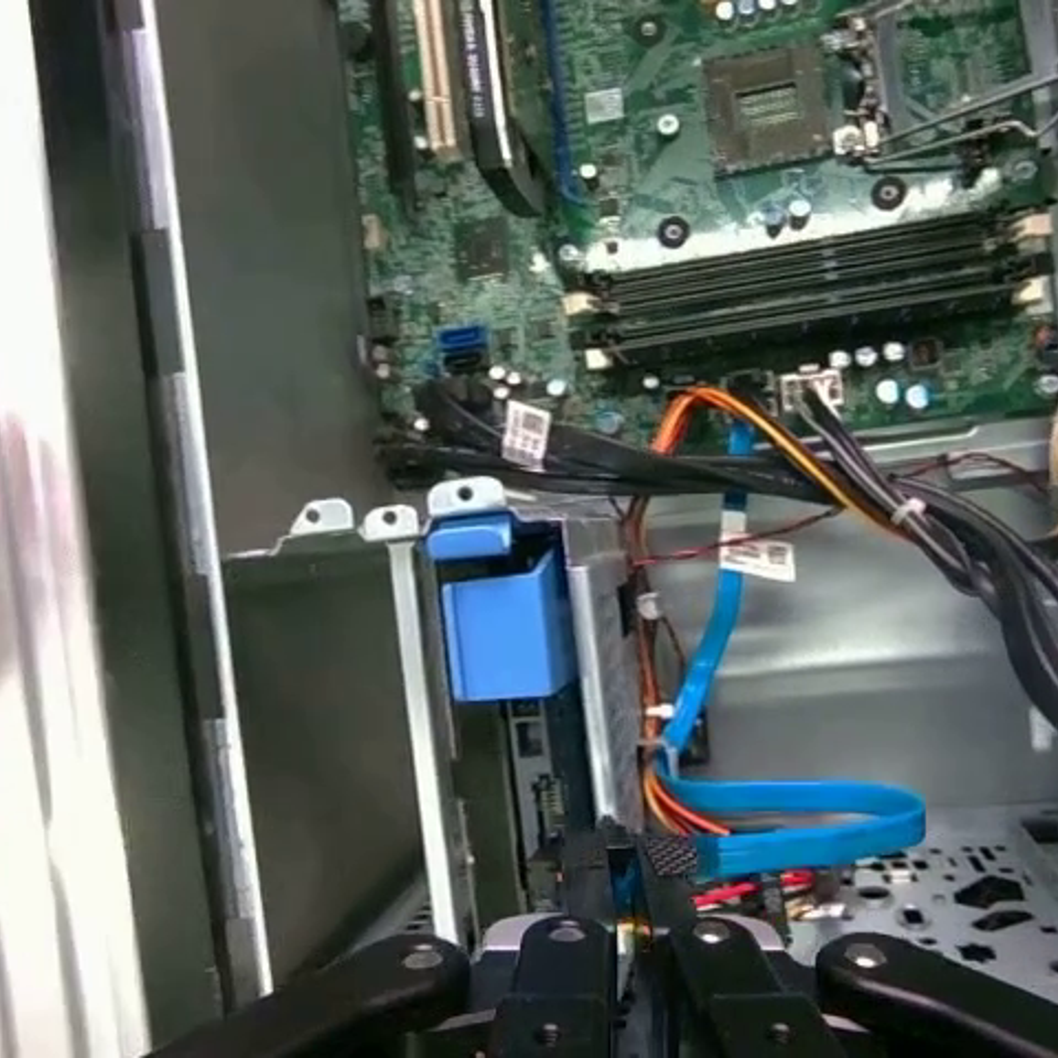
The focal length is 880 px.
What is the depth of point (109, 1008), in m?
0.397
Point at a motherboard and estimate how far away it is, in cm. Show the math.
Location: (629, 203)
Endpoints: (364, 220), (1048, 220)
Apparent span = 1048 − 364 = 684 px
Real span ≈ 24.0 cm
Depth = focal length × real span / apparent span = 880 × 24.0 / 684 = 30.9 cm
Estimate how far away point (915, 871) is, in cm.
29.3
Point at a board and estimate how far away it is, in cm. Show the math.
Location: (457, 263)
Endpoints: (365, 229), (1045, 201)
Apparent span = √((1045 − 365)² + (229 − 201)²) = 681 px
Real span ≈ 24.3 cm
Depth = focal length × real span / apparent span = 880 × 24.3 / 681 = 31.4 cm
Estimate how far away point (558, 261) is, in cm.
32.7
